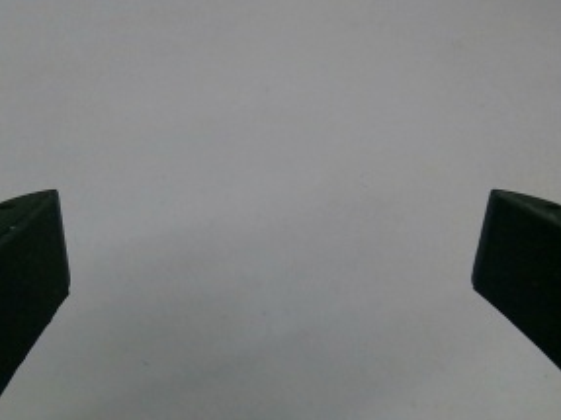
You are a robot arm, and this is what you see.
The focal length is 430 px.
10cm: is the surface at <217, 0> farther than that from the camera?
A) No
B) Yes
B) Yes
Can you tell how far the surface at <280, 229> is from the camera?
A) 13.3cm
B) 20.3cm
B) 20.3cm
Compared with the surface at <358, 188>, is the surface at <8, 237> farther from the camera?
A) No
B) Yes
A) No
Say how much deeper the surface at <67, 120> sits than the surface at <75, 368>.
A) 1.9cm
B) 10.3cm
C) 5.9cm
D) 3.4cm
C) 5.9cm
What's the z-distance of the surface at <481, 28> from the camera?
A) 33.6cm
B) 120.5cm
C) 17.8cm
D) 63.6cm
A) 33.6cm
